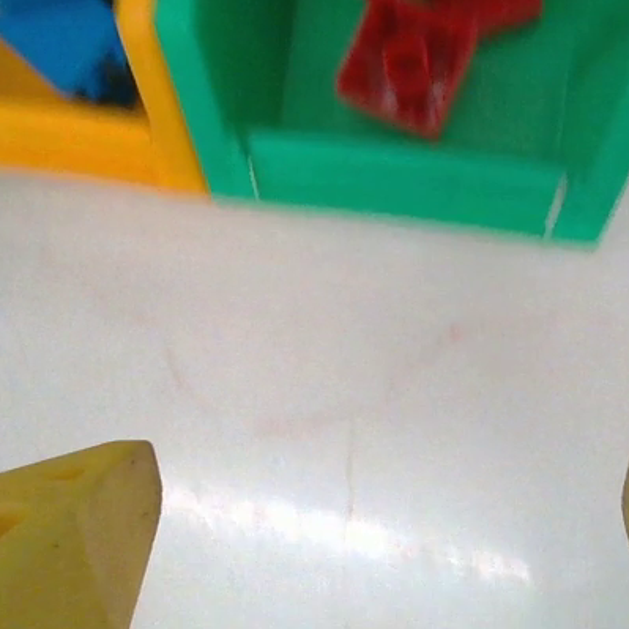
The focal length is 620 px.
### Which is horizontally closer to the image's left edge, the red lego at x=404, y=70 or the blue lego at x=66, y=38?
the blue lego

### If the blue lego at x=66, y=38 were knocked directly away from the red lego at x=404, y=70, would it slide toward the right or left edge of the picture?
left

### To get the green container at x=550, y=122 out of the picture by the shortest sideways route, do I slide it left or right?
right

